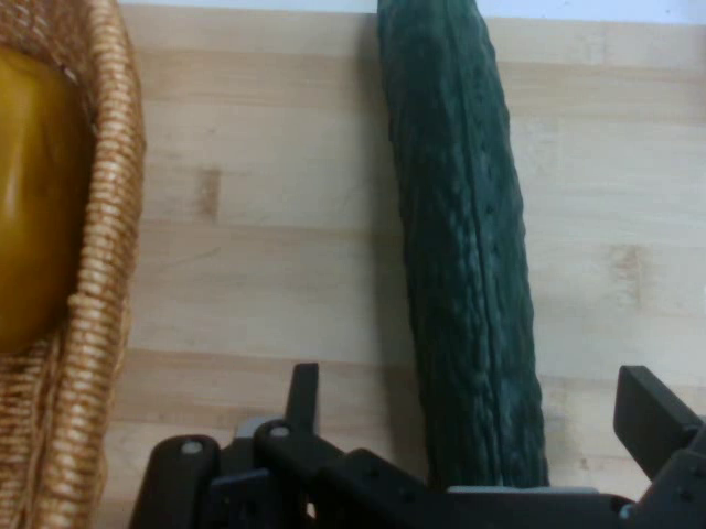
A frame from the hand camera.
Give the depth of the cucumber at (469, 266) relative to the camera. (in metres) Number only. 0.192
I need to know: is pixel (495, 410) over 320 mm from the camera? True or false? False
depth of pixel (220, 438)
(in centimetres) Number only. 21.6
